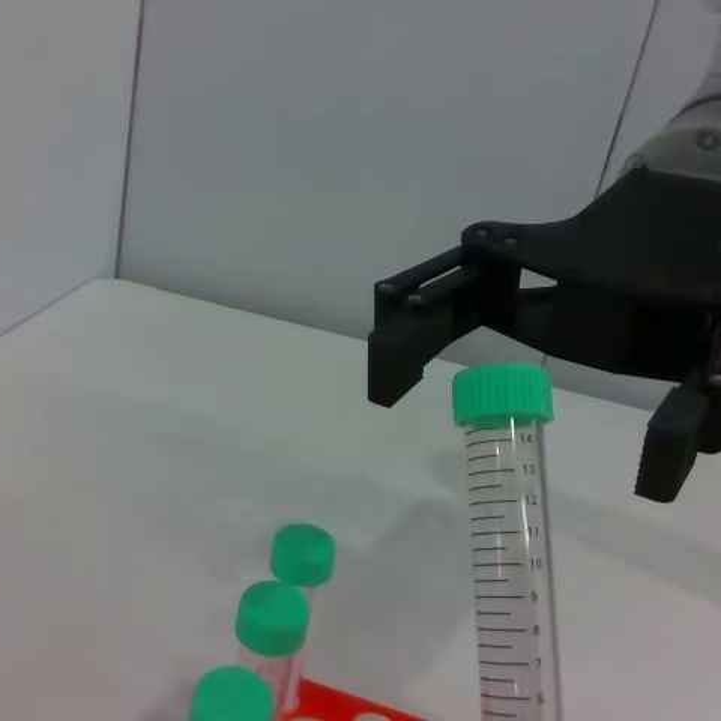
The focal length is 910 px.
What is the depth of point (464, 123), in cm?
72.3
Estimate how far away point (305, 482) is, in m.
0.556
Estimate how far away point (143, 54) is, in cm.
74.6
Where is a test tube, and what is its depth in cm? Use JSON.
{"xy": [274, 607], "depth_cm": 25.6}
